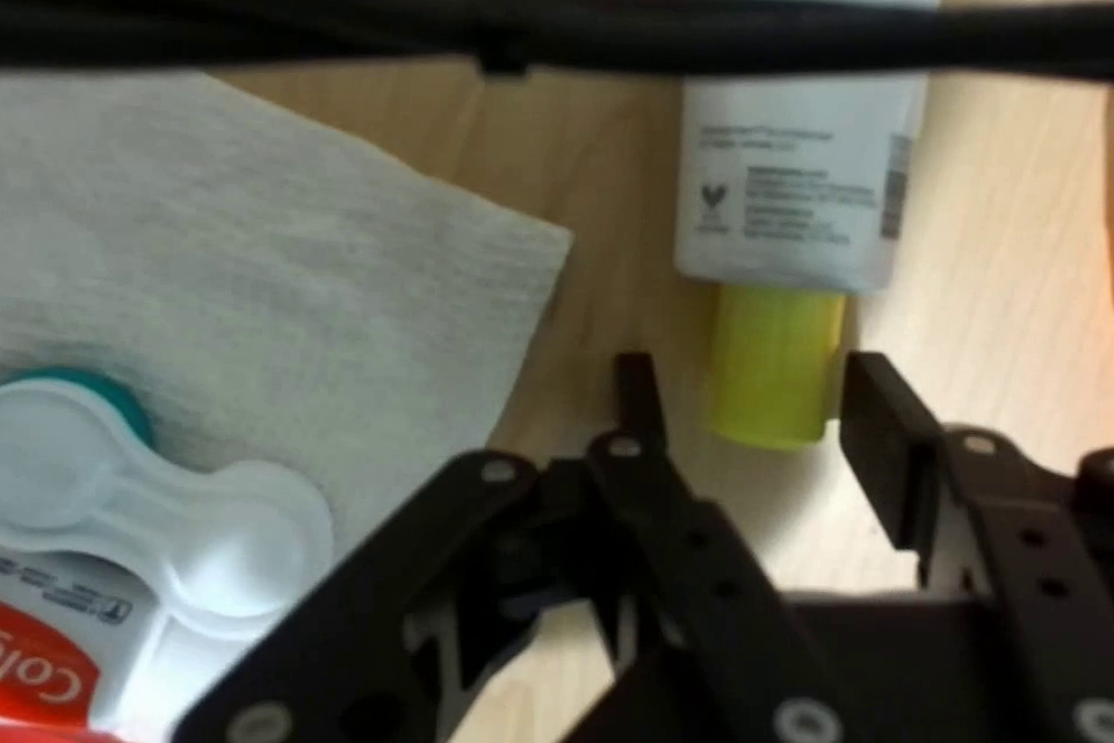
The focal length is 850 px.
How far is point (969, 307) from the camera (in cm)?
17.9
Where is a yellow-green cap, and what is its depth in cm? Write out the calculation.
Position in the image: (779, 326)
Edges: (765, 447), (782, 289)
Span in the image = √((782 - 765)² + (447 - 289)²) = 159 px
Actual span ≈ 2.9 cm
Depth = focal length × actual span / span in the image = 850 × 2.9 / 159 = 15.5 cm
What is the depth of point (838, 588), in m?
0.190
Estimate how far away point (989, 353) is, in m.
0.182
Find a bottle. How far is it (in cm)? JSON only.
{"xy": [795, 154], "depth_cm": 14.2}
